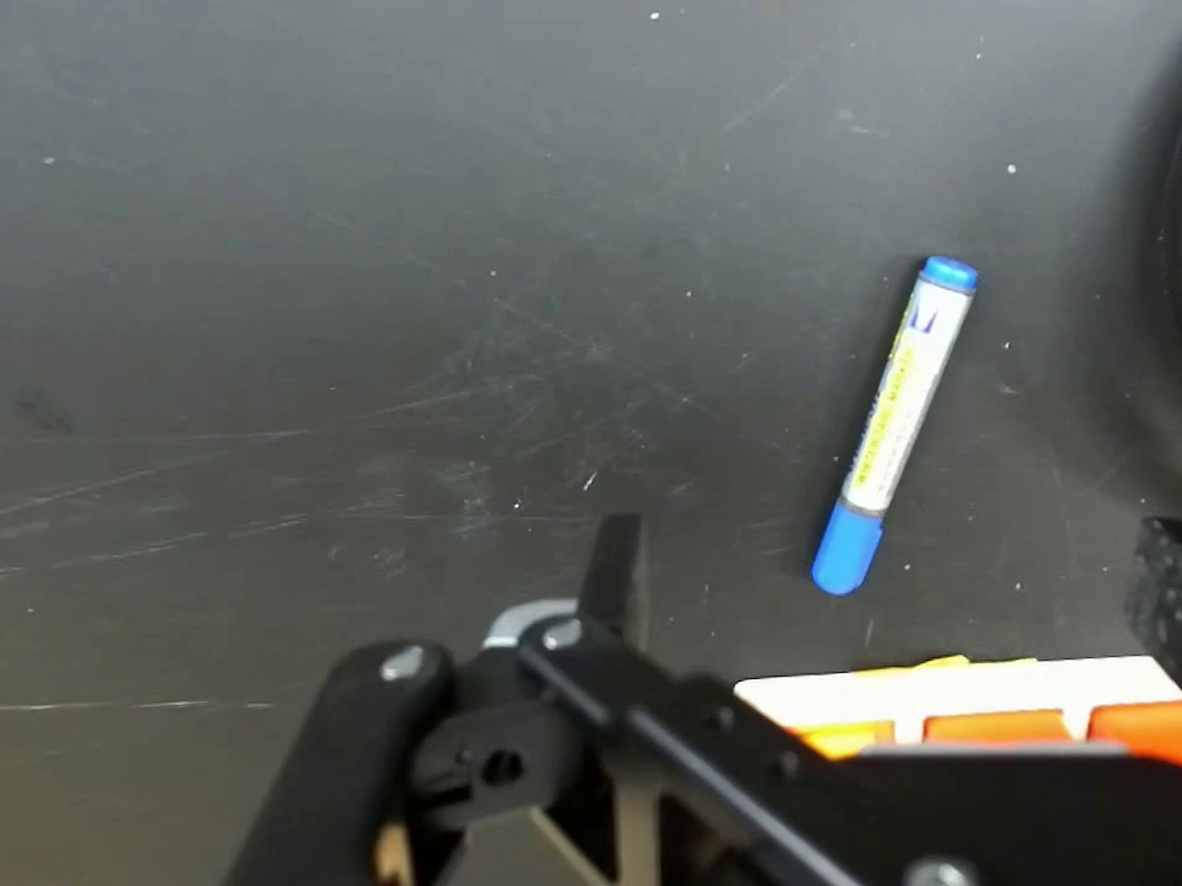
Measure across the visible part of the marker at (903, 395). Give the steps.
Real span ≈ 13.0 cm
Edges: (828, 592), (955, 261)
Apparent span = √((955 - 828)² + (592 - 261)²) = 355 px
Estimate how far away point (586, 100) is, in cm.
28.0
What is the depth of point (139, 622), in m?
0.36
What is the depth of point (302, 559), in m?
0.35
